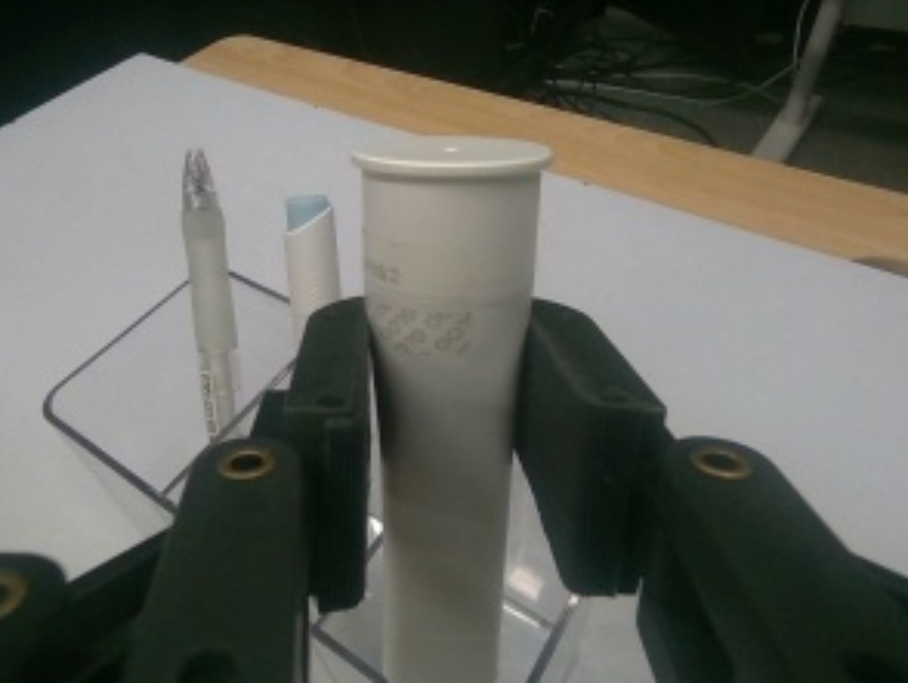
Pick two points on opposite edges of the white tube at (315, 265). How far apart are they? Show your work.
Physical size ≈ 1.2 cm
Edges: (289, 268), (339, 264)
Size in pixels = √((339 − 289)² + (268 − 264)²) = 50 px
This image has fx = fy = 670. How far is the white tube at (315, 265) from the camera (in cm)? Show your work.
Distance = focal length × physical size / size in pixels = 670 × 1.2 / 50 = 16.1 cm
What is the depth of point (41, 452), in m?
0.281
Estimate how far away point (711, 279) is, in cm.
31.0
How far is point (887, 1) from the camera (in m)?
1.288
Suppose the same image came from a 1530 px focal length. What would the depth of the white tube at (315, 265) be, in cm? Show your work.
Distance = focal length × physical size / size in pixels = 1530 × 1.2 / 50 = 36.7 cm
